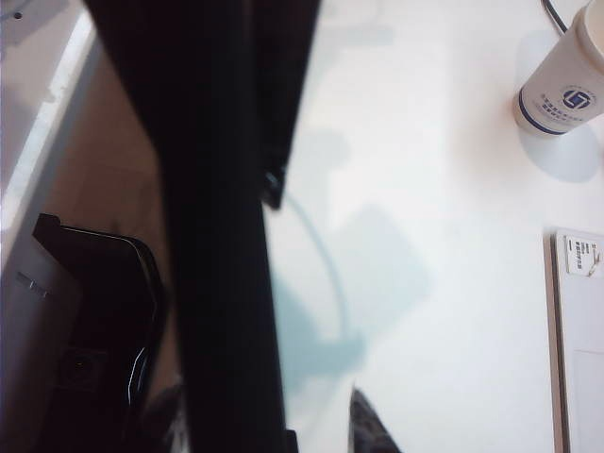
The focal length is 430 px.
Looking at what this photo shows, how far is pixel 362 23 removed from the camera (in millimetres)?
375

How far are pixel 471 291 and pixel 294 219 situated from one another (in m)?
0.139

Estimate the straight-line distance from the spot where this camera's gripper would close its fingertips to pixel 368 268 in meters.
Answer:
0.216

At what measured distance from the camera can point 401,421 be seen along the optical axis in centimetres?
27.7

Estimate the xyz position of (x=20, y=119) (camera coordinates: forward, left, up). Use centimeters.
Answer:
(29.6, 19.7, 7.3)

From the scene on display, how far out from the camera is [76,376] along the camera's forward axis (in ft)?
2.725

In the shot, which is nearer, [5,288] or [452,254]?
[5,288]

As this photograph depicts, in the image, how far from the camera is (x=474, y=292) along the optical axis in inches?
12.37

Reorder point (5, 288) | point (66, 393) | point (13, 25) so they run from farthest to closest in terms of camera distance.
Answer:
1. point (66, 393)
2. point (13, 25)
3. point (5, 288)

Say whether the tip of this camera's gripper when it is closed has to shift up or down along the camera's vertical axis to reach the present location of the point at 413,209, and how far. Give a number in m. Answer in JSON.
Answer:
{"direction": "up", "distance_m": 0.049}

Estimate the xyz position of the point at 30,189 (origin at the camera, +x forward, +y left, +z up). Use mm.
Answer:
(287, 184, 24)

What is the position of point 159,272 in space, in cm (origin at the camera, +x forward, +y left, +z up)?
(106.0, 36.4, -11.7)

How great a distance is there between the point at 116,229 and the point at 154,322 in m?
0.291

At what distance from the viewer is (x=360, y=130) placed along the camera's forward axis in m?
0.341

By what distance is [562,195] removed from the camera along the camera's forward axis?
0.355 m

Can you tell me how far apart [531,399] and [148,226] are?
3.210 feet

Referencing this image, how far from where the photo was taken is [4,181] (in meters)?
0.280

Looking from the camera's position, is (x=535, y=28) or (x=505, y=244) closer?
(x=505, y=244)

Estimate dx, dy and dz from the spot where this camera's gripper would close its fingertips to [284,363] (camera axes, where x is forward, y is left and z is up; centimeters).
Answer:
(18.0, 0.6, -5.2)

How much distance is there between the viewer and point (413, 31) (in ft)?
1.256

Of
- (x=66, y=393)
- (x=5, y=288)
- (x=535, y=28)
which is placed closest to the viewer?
(x=5, y=288)

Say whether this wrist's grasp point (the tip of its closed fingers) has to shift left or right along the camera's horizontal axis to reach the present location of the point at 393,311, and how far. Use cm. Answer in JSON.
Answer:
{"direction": "right", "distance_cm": 6.8}

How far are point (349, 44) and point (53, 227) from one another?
0.842 m

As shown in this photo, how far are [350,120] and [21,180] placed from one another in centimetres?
23.7

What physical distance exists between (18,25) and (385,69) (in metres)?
0.285

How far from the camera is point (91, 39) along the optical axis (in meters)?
0.332

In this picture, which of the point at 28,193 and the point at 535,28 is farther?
the point at 535,28
